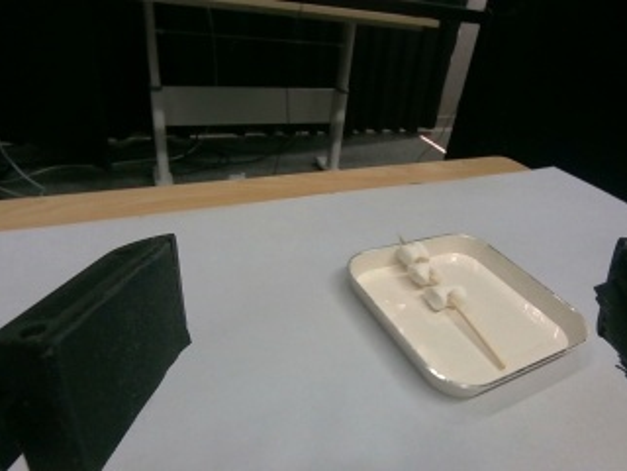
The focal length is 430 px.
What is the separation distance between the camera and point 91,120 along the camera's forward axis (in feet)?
5.108

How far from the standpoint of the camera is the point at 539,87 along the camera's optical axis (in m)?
1.098

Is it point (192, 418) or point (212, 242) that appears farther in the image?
point (212, 242)

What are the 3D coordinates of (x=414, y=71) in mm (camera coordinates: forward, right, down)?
(2387, 578, -936)

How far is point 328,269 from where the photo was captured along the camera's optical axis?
0.364 meters

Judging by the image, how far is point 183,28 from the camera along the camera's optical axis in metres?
1.597

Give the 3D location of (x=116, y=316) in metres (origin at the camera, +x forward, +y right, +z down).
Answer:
(0.070, -0.031, 0.013)

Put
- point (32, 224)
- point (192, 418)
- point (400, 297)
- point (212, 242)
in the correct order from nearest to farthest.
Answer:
point (192, 418), point (400, 297), point (212, 242), point (32, 224)

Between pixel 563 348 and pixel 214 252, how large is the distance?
0.944 ft

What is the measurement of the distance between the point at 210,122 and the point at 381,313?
1.583 m

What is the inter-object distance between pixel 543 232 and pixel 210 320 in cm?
37.0

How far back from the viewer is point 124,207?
1.500 feet

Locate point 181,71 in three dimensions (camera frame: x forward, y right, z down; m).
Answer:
(1.663, -0.499, -0.623)

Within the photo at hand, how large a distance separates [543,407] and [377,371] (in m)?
0.109

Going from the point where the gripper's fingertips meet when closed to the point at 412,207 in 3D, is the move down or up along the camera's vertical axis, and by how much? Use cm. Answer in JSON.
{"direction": "up", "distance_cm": 4.0}

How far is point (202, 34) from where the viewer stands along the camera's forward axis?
1.632 meters

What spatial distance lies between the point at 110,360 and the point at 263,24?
6.101 feet

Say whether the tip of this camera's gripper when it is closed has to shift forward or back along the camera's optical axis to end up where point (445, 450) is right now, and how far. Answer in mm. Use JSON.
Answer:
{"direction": "forward", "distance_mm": 119}

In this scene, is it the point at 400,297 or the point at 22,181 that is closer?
the point at 400,297

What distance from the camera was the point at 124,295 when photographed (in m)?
0.072

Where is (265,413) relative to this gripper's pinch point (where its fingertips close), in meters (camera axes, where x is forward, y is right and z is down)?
(0.132, -0.047, 0.093)

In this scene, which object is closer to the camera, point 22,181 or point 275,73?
point 22,181

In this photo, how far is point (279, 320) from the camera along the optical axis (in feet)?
1.010

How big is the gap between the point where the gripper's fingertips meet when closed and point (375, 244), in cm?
29.5

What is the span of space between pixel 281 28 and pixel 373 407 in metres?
1.774

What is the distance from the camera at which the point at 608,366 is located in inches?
11.56

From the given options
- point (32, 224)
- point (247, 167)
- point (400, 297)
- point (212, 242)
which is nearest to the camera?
point (400, 297)
